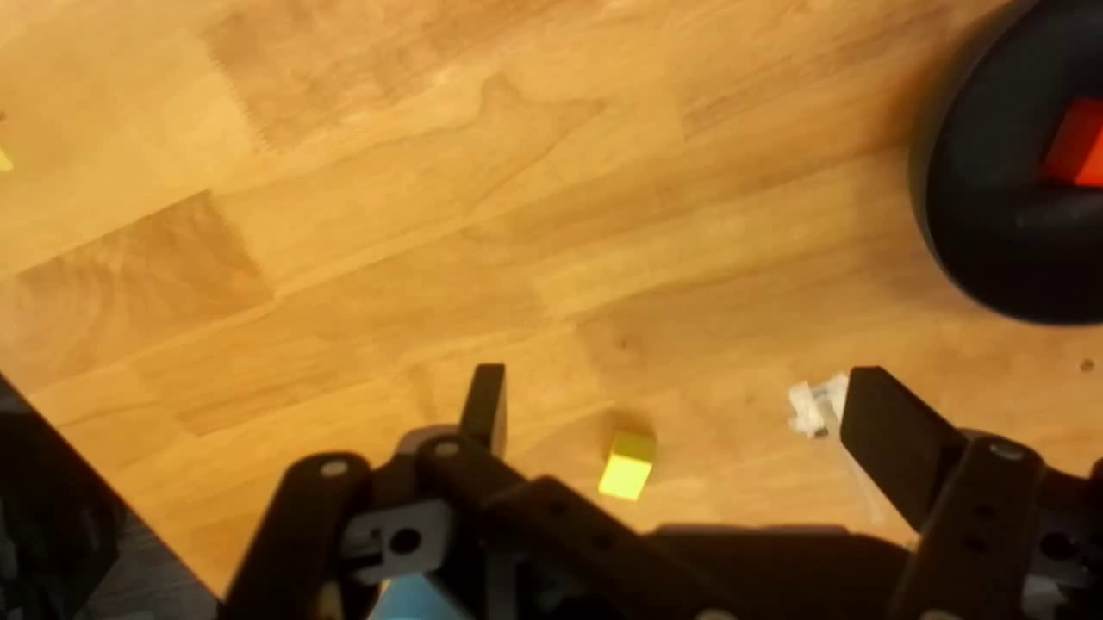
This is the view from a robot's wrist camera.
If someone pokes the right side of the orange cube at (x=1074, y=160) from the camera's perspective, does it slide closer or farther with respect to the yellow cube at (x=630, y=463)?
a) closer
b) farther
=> a) closer
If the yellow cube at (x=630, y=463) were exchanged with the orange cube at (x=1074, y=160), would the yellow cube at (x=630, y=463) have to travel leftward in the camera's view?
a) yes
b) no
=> b) no
